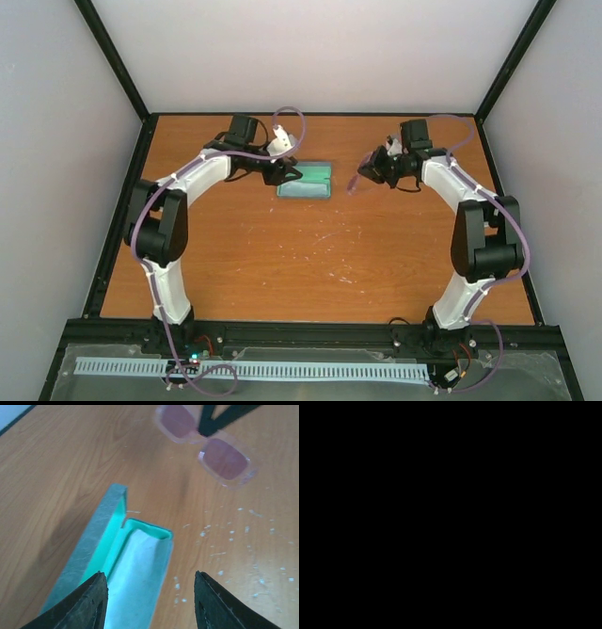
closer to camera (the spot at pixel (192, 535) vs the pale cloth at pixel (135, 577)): the pale cloth at pixel (135, 577)
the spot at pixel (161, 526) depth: 10.2 inches
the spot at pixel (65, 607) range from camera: 2.4 inches
